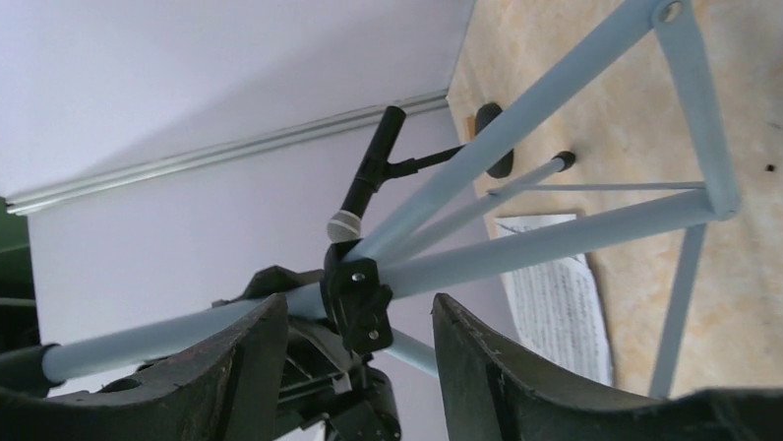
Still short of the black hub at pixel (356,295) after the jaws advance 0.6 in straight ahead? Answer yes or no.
yes

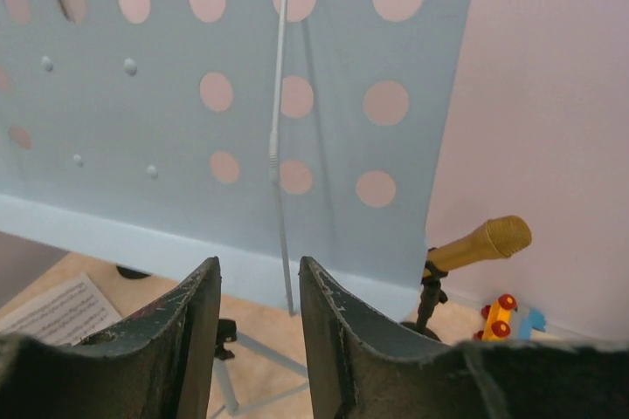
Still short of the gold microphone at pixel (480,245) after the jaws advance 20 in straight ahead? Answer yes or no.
no

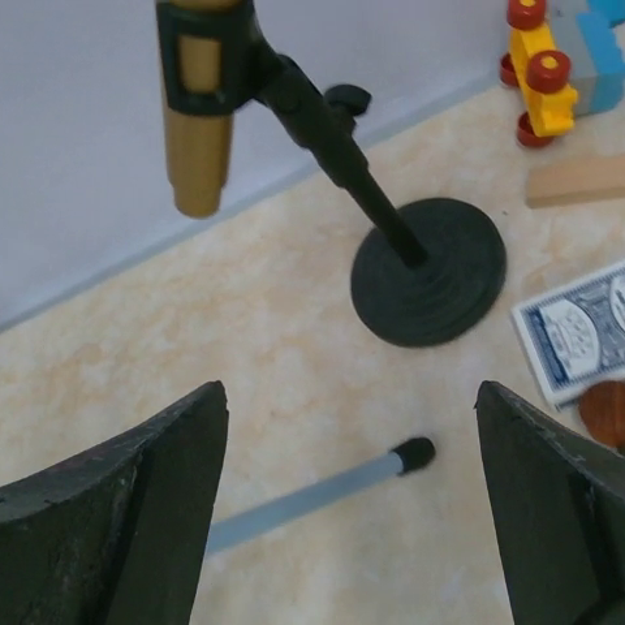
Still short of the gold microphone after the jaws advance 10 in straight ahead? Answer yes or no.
no

